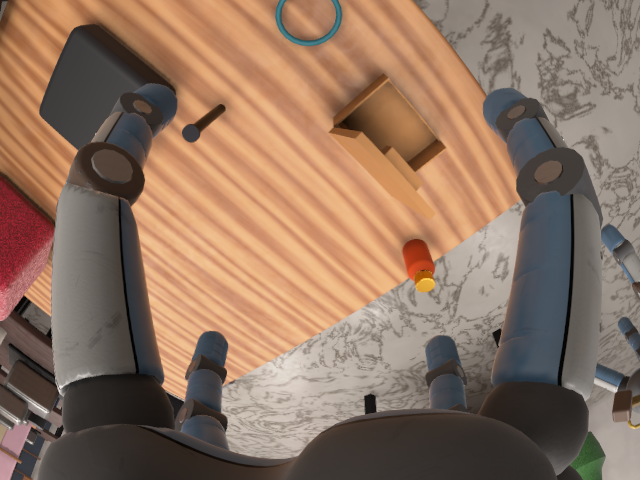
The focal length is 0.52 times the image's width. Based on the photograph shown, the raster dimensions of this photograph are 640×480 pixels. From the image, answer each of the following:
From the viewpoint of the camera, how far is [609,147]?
1.228m

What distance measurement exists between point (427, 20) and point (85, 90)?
0.609 metres

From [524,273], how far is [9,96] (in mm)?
985

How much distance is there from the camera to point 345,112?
521 mm

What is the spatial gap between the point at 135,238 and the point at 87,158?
2.6 cm

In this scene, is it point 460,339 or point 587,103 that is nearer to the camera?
point 587,103

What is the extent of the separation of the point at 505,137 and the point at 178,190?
2.210 feet

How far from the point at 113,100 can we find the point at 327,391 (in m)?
2.575

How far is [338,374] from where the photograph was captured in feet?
7.756

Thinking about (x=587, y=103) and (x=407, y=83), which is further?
(x=587, y=103)

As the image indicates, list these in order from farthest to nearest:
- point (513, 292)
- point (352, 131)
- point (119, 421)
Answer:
point (352, 131) > point (513, 292) > point (119, 421)

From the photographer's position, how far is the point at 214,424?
0.139m

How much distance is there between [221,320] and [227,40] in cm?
71.9

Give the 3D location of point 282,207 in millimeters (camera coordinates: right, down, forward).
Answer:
(-77, -67, 682)

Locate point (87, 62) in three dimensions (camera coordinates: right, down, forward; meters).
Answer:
(-0.404, -0.309, 0.422)

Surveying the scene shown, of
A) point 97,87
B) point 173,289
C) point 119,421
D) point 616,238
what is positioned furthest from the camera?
point 173,289

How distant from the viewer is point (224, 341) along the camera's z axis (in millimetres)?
210

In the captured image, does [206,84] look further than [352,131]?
Yes

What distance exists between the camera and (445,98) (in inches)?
21.01

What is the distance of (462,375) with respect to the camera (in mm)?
179

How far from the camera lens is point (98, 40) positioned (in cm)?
41.4

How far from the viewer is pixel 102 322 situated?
0.051m

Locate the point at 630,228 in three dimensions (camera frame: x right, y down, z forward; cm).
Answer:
(202.4, -7.5, 150.1)
